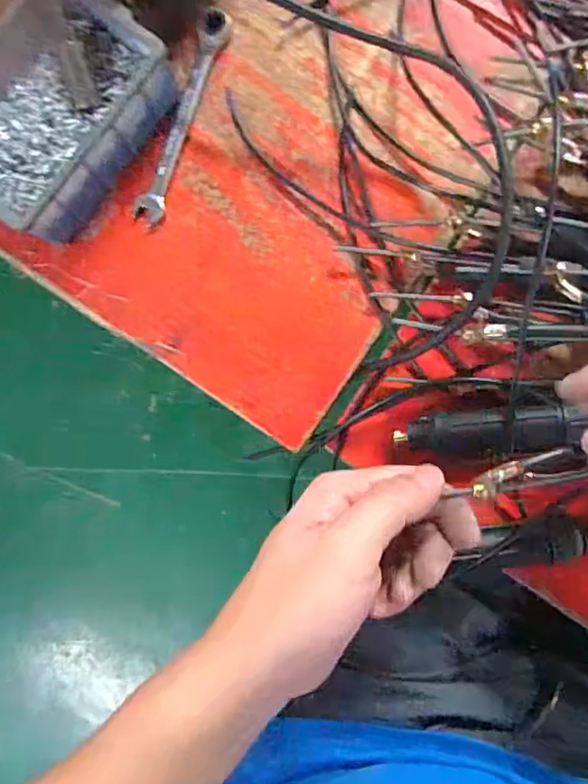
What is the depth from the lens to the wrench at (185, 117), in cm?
41.0
